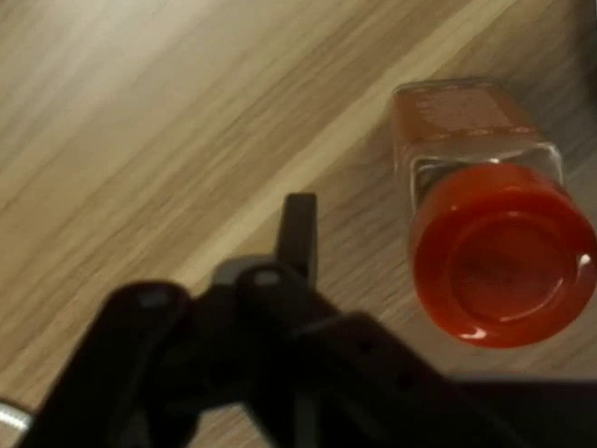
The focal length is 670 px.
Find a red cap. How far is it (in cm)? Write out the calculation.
Location: (505, 251)
Edges: (412, 267), (596, 241)
Apparent size = sqrt((596 - 412)^2 + (267 - 241)^2) = 186 px
Physical size ≈ 4.2 cm
Depth = focal length * physical size / apparent size = 670 * 4.2 / 186 = 15.1 cm
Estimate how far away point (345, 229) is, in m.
0.270
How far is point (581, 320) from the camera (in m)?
0.282
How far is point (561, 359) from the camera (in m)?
0.288
